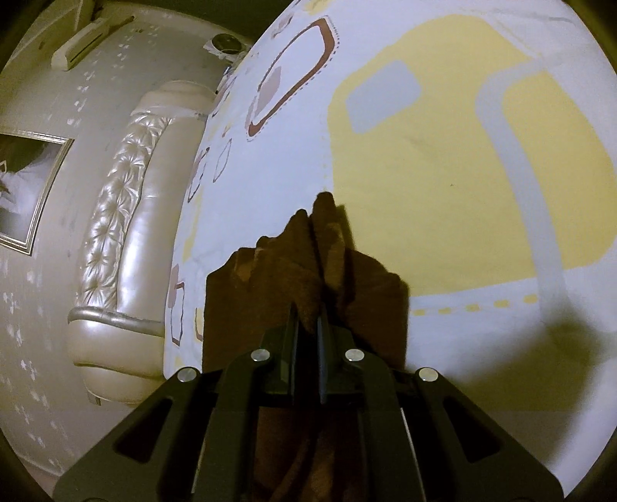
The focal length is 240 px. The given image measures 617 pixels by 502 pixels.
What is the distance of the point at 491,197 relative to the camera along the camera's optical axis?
8.0 cm

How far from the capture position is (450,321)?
0.088m

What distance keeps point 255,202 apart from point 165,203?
3.263 ft

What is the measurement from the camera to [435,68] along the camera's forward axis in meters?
0.106

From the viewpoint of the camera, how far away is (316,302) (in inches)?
4.53

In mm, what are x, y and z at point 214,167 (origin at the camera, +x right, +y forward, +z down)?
(-262, 602, -232)

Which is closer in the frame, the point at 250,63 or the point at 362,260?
the point at 362,260

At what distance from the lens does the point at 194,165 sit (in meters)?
1.074

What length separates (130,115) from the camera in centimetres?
106.5

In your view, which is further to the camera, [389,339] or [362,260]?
[362,260]

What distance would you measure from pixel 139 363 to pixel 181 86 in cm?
172.3

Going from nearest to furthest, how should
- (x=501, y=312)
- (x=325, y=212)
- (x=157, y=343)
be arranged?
(x=501, y=312) < (x=325, y=212) < (x=157, y=343)

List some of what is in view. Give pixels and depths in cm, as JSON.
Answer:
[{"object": "padded cream headboard", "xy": [127, 216], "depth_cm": 93.1}, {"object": "sheet", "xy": [444, 185], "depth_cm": 10.2}, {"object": "brown cloth", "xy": [366, 293], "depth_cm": 11.8}]

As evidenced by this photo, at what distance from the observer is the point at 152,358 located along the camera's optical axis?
0.808 metres

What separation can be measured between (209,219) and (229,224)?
169mm

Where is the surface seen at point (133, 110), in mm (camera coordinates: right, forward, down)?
(-1317, 1185, -1049)

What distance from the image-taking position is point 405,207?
11.9 centimetres

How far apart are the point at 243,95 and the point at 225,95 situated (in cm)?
60.5
